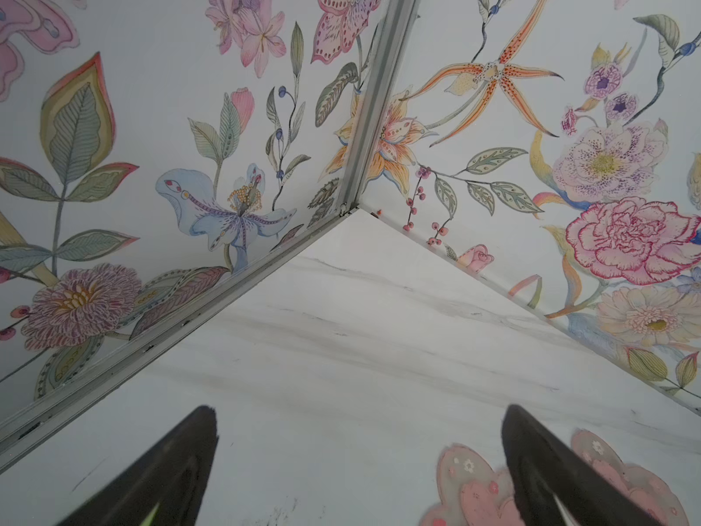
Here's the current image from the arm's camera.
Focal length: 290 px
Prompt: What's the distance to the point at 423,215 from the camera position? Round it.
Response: 57 centimetres from the camera.

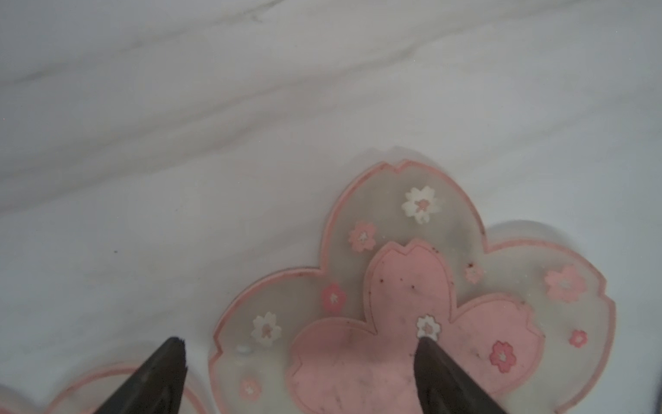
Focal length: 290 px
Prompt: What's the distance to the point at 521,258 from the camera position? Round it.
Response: 13 centimetres from the camera.

